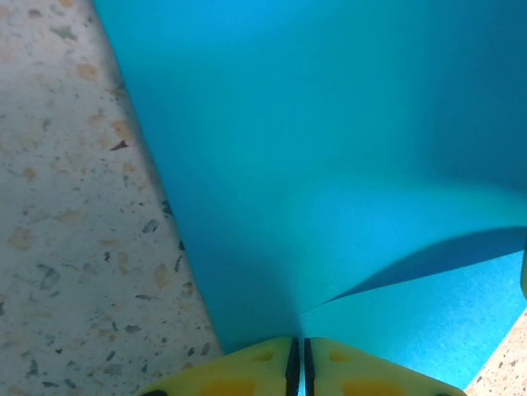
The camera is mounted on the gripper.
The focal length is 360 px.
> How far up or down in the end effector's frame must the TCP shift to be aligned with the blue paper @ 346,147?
4.9 centimeters up.
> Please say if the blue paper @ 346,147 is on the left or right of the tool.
Right.
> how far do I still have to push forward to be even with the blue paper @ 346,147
1.8 centimeters.
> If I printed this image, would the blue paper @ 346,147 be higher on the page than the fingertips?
Yes.
